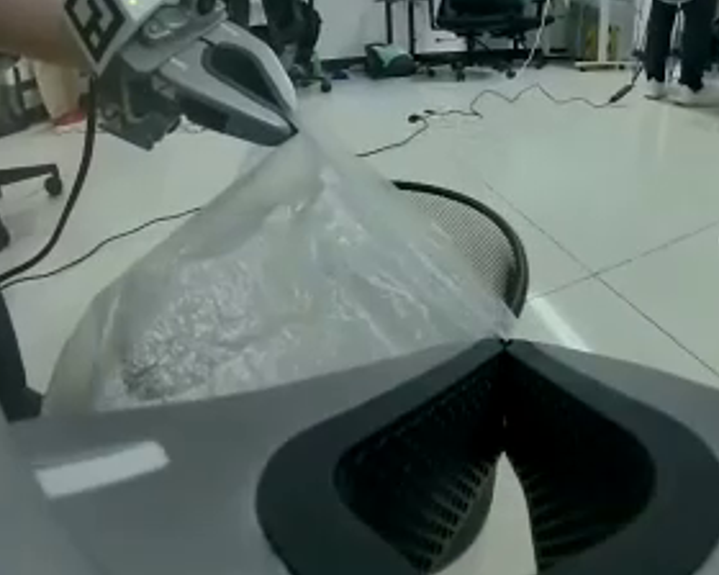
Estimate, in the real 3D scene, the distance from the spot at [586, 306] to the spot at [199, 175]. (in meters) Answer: 1.18
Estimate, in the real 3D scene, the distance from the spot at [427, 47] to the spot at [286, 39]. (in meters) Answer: 1.76
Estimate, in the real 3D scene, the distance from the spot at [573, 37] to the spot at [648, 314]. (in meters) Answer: 3.94
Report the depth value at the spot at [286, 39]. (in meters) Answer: 1.87
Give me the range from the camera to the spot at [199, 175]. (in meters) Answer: 1.25
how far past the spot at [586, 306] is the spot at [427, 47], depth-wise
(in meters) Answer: 2.53
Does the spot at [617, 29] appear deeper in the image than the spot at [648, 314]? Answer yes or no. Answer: yes
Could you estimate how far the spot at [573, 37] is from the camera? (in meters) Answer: 2.94
